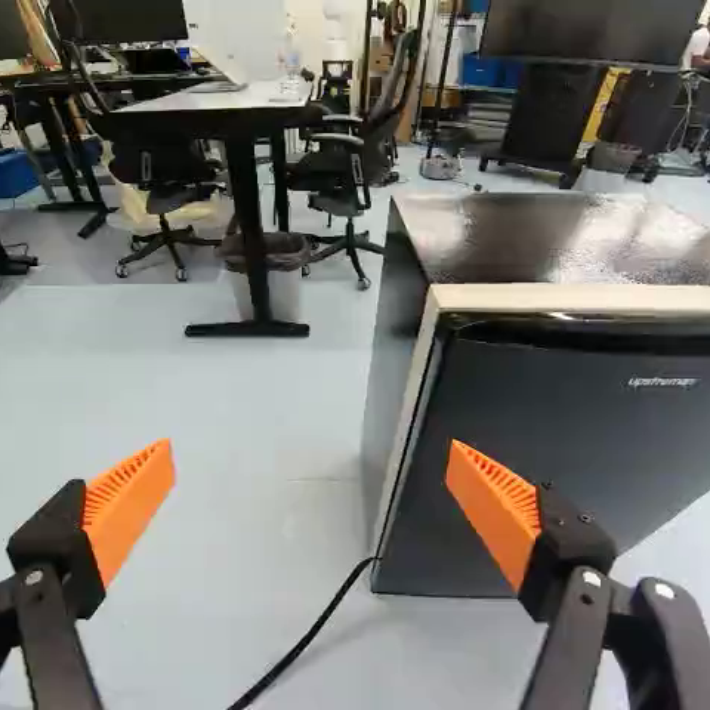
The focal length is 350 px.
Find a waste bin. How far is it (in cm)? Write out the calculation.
Pixel: (610, 161)
Opposite edges: (587, 160), (625, 175)
Size in the image = √((625 − 587)² + (175 − 160)²) = 41 px
True size ≈ 38.8 cm
Distance from the camera = focal length × true size / size in the image = 350 × 38.8 / 41 = 331.2 cm
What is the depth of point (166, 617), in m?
0.828
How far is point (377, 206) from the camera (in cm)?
282.5
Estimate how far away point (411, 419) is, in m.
0.478
